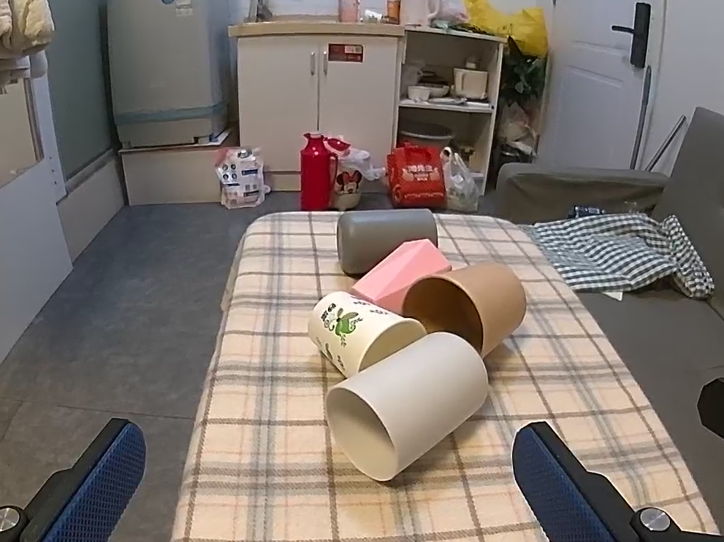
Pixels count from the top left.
**What's the biggest dimension of the plain white cup at (402, 404)? Answer in centimetres.**
11.9 centimetres

**How far does the red flask at (317, 160) sit from the brown cup at (480, 302)? Answer in centimetres.**
146.2 centimetres

**Which one is deeper in the image, the plain white cup at (402, 404) or the red flask at (317, 160)?**
the red flask

